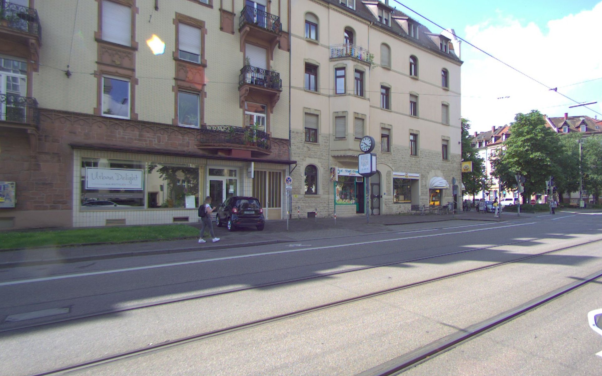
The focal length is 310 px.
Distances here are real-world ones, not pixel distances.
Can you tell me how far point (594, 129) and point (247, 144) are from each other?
281 ft

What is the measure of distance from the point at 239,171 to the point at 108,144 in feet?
23.1

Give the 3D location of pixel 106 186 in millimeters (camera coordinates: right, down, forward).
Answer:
(-9242, -63, 14820)

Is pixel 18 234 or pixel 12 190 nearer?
pixel 18 234

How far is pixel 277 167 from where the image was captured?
20.4 m

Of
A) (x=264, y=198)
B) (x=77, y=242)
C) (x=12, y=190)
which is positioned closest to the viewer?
(x=77, y=242)

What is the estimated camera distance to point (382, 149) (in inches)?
1011

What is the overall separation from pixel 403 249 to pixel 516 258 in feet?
9.02

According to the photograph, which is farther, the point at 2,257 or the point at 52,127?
the point at 52,127

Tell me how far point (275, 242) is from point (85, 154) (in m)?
10.2

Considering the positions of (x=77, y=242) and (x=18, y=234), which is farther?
(x=18, y=234)

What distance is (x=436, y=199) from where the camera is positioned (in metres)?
30.7

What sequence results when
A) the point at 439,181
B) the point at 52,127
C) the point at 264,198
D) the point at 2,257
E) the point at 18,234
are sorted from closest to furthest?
the point at 2,257 < the point at 18,234 < the point at 52,127 < the point at 264,198 < the point at 439,181

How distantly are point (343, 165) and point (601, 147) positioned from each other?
2471 inches

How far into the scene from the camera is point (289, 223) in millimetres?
16475

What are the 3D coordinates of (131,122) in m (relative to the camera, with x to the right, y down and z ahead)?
(-8.39, -3.12, 15.46)

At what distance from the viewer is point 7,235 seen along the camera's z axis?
9883 mm

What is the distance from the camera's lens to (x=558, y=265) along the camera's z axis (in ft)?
21.8

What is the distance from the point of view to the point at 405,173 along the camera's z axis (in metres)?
27.3

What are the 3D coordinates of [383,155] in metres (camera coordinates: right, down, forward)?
(6.97, -2.65, 25.91)

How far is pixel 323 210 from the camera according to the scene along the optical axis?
22.0 metres

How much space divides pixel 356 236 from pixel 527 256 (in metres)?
6.37

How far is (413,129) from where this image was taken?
28.2 metres
